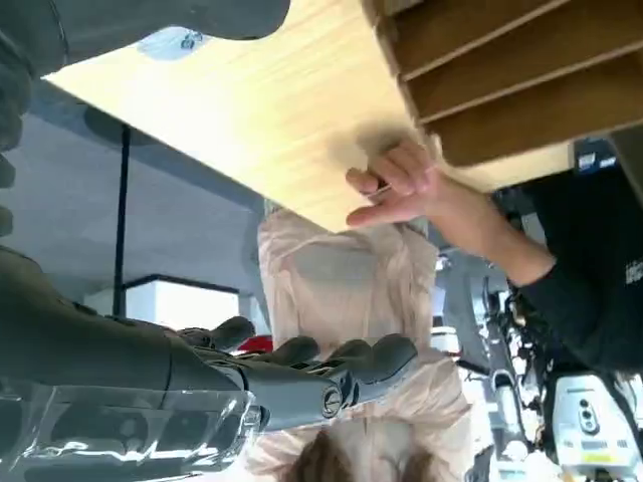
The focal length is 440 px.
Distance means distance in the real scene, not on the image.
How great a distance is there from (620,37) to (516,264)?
501 millimetres

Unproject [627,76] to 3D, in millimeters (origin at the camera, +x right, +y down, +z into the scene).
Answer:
(151, -81, 219)

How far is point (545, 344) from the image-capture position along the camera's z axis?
202.7 cm

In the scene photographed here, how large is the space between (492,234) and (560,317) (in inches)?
7.71

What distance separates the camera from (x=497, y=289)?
230.1 centimetres

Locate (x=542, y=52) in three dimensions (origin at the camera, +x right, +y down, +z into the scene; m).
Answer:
(0.106, -0.091, 0.212)

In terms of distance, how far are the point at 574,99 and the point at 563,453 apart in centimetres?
205.4

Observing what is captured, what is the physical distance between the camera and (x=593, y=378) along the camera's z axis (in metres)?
1.82

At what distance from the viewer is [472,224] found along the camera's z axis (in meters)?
0.62

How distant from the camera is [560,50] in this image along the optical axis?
0.684 feet

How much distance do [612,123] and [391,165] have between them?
0.924ft

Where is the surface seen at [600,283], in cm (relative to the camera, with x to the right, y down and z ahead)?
(44.6, 6.8, 70.6)

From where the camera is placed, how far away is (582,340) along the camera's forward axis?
2.313 feet

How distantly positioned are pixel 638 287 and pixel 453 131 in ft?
2.00

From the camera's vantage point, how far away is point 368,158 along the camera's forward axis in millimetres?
527

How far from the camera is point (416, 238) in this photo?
867 mm

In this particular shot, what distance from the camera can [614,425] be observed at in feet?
5.76

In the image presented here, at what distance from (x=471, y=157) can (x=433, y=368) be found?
598 millimetres
